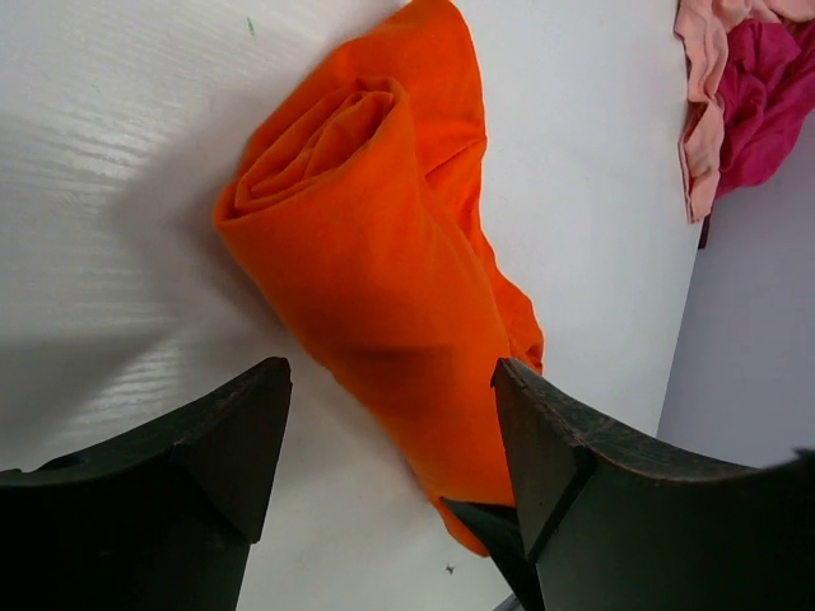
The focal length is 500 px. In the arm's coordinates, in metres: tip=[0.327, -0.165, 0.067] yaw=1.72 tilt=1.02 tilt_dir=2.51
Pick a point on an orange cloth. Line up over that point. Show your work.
Orange cloth: at (347, 213)
Spot straight below the gripper: (340, 351)
Gap right in the image: about -0.010 m
Gap up in the image: about 0.046 m
Image right, in the arm's axes = (cos(yaw), sin(yaw)) = (cos(1.72), sin(1.72)) = (-0.149, 0.989)
Image up, in the arm's axes = (-sin(yaw), cos(yaw)) = (-0.989, -0.149)
Move = gap right * image right + gap up * image up = -0.010 * (-0.149, 0.989) + 0.046 * (-0.989, -0.149) = (-0.044, -0.017) m
Target = tip + move = (0.327, -0.165) + (-0.044, -0.017) = (0.283, -0.182) m
Distance to move = sqrt((-0.044)^2 + (-0.017)^2) = 0.047 m
Lined up before the move (within 0.02 m)? 0.047 >= 0.02, so no
